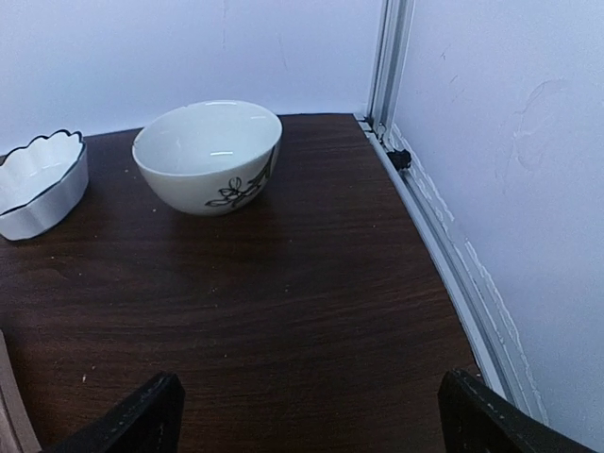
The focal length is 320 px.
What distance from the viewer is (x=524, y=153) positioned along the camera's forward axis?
19.9 centimetres

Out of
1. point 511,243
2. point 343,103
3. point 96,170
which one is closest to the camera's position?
point 511,243

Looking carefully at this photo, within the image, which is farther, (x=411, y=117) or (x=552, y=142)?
(x=411, y=117)

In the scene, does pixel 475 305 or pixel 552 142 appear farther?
pixel 475 305

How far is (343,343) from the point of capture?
7.20 inches

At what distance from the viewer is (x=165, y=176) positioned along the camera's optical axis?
0.192 meters

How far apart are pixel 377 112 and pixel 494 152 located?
8.66 inches

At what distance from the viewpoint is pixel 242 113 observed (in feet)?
0.880

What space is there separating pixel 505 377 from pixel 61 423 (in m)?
0.316

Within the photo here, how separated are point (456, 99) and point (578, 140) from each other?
0.492 feet

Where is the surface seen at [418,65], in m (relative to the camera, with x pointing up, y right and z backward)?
(0.189, 0.134, -0.335)

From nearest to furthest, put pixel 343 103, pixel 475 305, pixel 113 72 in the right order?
pixel 475 305 < pixel 113 72 < pixel 343 103

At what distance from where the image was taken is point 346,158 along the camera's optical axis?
1.070 ft

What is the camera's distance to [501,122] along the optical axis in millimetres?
219

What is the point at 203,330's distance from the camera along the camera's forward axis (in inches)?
7.23

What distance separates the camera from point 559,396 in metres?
0.156

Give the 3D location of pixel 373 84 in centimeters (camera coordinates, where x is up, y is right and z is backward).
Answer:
(19.3, 9.2, -40.9)

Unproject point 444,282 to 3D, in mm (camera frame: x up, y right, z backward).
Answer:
(-43, 100, -217)

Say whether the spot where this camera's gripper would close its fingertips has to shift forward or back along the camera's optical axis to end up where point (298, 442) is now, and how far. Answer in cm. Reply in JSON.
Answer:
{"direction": "forward", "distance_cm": 4.8}

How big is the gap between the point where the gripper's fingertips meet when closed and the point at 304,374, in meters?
0.082

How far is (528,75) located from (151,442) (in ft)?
0.966

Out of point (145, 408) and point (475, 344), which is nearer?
point (145, 408)

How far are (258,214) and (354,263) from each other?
0.088m

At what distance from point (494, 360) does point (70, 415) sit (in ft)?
1.010

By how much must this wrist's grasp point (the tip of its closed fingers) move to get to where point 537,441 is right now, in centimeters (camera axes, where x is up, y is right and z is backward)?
(0.6, 5.0, 4.5)

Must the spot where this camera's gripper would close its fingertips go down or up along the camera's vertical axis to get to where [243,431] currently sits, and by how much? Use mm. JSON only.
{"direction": "down", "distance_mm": 55}

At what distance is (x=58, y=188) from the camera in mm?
216
